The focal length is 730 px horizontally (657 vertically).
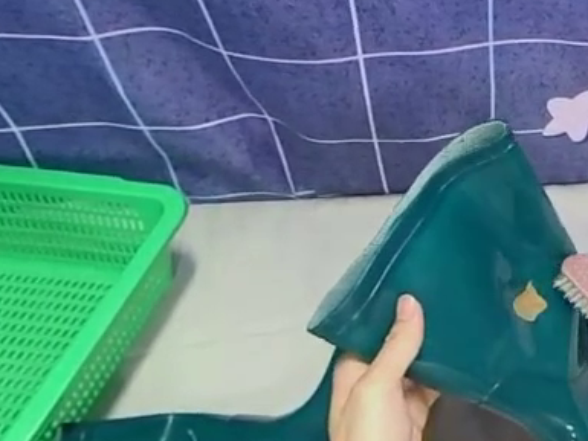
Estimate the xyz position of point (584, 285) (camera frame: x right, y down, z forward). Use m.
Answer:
(0.186, 0.055, 0.476)

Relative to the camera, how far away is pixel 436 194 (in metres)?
0.441

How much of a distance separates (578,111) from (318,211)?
28.0 cm

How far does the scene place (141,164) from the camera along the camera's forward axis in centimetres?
78.1

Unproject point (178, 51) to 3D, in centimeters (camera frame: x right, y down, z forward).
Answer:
(-9.1, -15.3, 65.2)

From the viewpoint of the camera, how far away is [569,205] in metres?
0.695

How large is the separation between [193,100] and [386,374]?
0.368 metres

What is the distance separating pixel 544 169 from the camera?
69.4 centimetres

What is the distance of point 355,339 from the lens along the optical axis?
0.435m

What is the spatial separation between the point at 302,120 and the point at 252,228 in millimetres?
157

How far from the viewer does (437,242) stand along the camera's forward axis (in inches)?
17.72

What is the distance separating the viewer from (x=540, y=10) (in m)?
0.532

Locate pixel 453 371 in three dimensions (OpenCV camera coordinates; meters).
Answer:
(0.093, 0.102, 0.458)

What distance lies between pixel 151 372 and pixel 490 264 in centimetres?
32.7

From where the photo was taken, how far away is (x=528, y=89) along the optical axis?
1.979 feet

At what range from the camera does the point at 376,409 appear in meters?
0.410
